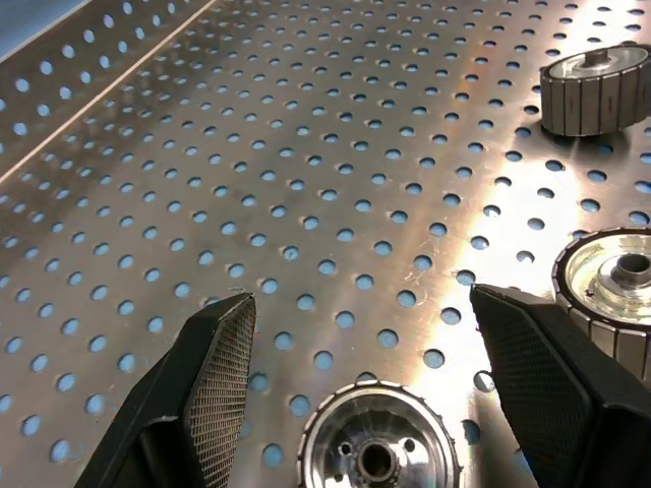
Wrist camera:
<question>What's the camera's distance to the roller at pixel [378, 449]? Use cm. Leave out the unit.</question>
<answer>9.4</answer>
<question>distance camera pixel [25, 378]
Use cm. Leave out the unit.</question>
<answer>14.1</answer>
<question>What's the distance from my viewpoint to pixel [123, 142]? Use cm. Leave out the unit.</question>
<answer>21.0</answer>
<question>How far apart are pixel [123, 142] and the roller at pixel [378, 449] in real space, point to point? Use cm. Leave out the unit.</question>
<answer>19.5</answer>
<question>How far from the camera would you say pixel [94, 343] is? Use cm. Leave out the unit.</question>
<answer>14.6</answer>
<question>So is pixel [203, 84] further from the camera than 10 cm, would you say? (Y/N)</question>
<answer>Y</answer>
